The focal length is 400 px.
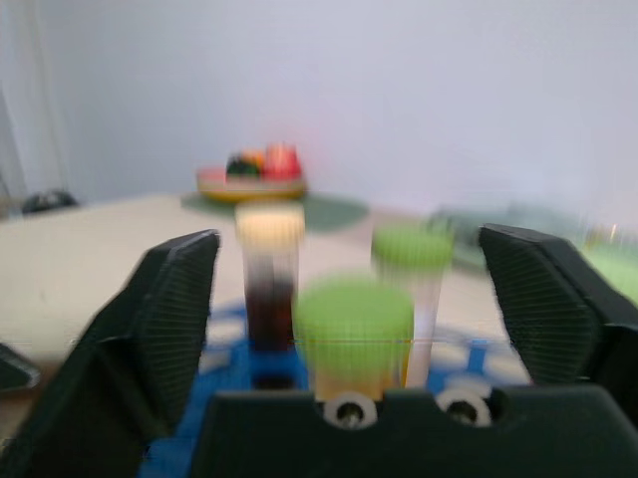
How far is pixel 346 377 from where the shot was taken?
10.0 cm

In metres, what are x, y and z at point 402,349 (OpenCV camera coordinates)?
(0.022, 0.028, 0.101)

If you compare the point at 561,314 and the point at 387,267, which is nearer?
the point at 561,314

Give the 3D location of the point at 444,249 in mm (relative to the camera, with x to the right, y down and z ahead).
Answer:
(49, 4, 152)

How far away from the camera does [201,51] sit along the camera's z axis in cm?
80.9

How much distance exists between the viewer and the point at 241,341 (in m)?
0.217

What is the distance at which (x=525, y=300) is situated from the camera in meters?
0.080

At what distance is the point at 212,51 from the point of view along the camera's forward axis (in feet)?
2.609

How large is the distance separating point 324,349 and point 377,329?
0.047 ft

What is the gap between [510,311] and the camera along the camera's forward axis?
0.087 meters

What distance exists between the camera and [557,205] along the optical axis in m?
0.500

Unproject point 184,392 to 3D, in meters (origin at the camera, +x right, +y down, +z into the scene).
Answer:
(-0.025, 0.030, 0.075)

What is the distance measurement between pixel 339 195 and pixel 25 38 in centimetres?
102.3

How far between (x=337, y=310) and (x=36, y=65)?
137.1 centimetres

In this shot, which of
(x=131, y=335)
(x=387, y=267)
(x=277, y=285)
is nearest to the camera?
(x=131, y=335)

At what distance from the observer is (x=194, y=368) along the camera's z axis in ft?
0.265

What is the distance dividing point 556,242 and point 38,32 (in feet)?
4.726

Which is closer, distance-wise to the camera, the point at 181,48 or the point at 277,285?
the point at 277,285

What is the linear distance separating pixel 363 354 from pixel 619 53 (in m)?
0.524

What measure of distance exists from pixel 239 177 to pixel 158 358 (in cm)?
64.8

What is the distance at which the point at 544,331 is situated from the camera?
7.4cm

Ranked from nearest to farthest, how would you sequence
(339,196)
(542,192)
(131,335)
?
(131,335) < (542,192) < (339,196)

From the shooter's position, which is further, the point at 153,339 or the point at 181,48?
the point at 181,48
